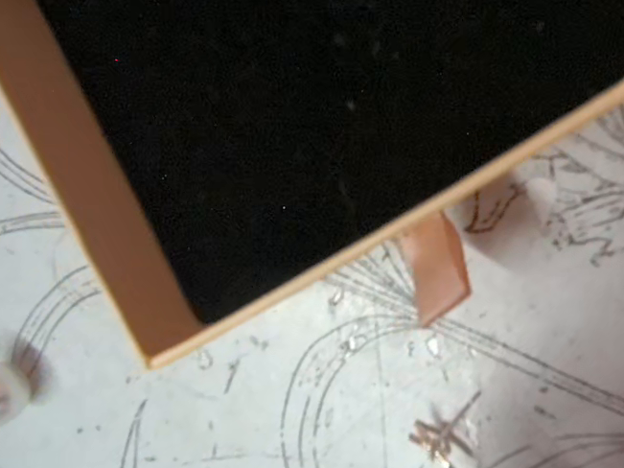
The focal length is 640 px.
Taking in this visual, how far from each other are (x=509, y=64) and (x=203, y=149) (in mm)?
51

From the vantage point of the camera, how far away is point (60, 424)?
171 mm

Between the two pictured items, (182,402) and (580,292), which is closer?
(580,292)

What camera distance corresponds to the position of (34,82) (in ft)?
0.380

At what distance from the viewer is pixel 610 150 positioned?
95 millimetres

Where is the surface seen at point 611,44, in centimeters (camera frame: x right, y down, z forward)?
(3.7, -2.2, 7.5)

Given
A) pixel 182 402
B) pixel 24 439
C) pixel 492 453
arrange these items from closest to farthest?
1. pixel 492 453
2. pixel 182 402
3. pixel 24 439

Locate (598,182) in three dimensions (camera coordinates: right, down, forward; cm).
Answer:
(4.6, -0.8, 9.7)

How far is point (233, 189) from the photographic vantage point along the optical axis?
10.9 cm

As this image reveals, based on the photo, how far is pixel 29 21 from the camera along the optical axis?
0.393 feet

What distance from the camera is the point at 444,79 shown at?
8.8 centimetres

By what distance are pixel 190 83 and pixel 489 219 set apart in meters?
0.052

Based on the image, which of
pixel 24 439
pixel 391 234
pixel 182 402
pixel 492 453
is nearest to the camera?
pixel 391 234

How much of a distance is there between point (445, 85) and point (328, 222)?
1.05 inches

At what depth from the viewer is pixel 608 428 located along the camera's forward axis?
0.102m

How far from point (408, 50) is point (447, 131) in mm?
12

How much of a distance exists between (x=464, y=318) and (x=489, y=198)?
0.021m

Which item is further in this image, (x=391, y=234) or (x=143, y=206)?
(x=143, y=206)

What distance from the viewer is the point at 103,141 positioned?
0.394 ft

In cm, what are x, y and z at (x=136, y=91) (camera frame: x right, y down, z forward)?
(-2.7, -2.2, 11.5)

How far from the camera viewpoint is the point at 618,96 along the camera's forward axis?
0.214 feet

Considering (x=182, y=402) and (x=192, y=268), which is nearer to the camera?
(x=192, y=268)

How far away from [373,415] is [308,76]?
6.2 centimetres
